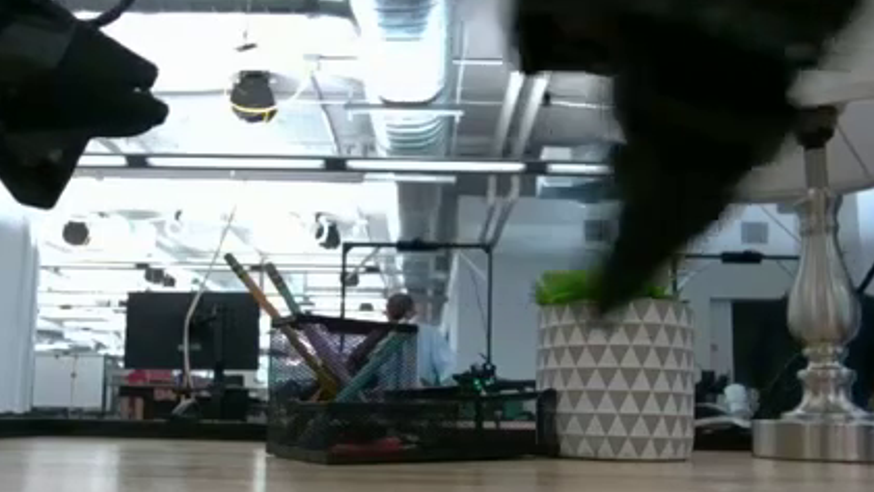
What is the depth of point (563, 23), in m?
0.252
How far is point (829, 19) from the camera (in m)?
0.183
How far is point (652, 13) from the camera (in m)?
0.225
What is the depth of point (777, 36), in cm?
21.6
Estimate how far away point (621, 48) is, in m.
0.262
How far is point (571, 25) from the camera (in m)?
0.252
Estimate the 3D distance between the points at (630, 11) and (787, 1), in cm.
6.5
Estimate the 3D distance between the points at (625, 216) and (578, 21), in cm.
8.1
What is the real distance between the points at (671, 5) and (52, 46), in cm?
24.9
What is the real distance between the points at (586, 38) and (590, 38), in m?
0.002
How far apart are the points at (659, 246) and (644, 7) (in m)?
0.080
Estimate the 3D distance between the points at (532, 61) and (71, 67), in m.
0.196
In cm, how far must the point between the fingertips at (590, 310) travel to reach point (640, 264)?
2.6
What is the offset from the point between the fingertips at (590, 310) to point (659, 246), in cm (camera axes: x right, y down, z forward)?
1.7, -2.0, -2.1
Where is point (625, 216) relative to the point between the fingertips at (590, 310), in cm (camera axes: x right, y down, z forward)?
0.7, -3.0, -1.9
